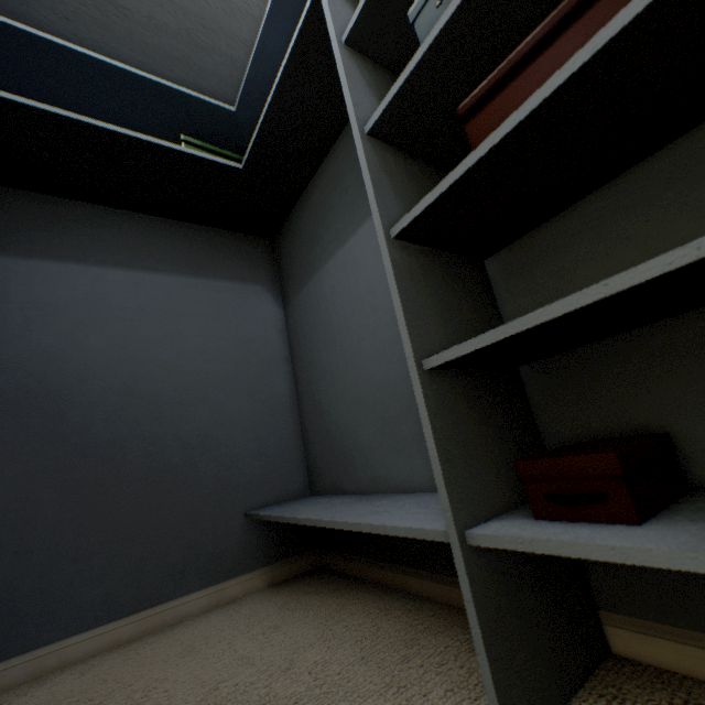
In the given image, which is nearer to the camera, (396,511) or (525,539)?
(525,539)

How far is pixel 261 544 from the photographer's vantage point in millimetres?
1569

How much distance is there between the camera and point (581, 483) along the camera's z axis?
539mm

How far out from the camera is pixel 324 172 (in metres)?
1.66

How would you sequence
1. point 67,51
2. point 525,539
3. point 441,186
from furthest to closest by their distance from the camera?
point 67,51, point 441,186, point 525,539

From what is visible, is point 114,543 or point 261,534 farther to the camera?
point 261,534

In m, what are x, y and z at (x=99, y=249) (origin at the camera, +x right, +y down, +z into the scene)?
(-1.15, -0.47, 1.60)

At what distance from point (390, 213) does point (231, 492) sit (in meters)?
1.37

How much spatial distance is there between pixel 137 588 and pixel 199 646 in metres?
0.38

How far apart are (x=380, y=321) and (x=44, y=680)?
5.05 feet

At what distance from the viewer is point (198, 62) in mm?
1795

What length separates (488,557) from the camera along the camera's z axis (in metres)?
0.62

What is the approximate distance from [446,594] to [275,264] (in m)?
1.79

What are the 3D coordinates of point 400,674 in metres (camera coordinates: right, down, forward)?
(0.11, 0.71, 0.77)

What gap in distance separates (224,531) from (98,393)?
77cm

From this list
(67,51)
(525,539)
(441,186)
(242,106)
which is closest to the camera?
(525,539)

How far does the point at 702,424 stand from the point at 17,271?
7.05ft

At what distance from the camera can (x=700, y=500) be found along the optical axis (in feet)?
1.75

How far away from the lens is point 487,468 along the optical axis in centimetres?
70

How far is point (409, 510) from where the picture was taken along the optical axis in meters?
0.89

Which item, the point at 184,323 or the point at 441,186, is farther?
the point at 184,323

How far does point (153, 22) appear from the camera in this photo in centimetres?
161

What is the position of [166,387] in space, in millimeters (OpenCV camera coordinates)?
(-826, 154, 1568)
